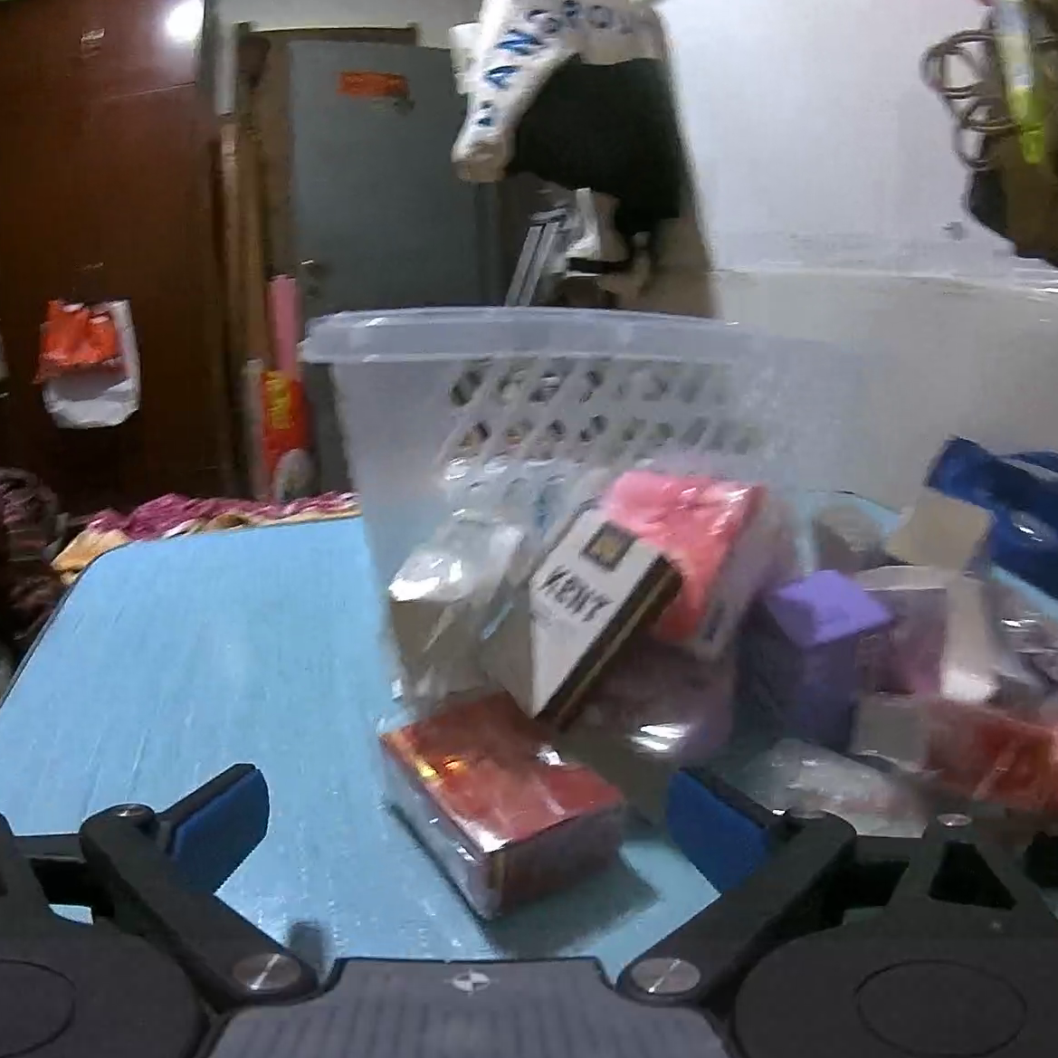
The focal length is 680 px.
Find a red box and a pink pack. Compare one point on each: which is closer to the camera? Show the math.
Red box: at (508, 798), depth ≈ 15.8 cm
Pink pack: at (692, 539), depth ≈ 18.6 cm
Comparison: 15.8 < 18.6
Closer to the camera: red box
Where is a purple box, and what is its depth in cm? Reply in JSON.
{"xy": [812, 649], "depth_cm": 18.2}
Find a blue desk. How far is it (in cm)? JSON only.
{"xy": [213, 662], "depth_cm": 26.5}
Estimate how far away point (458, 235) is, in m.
2.40
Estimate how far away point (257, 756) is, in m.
0.21
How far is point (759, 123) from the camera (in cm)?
86.8
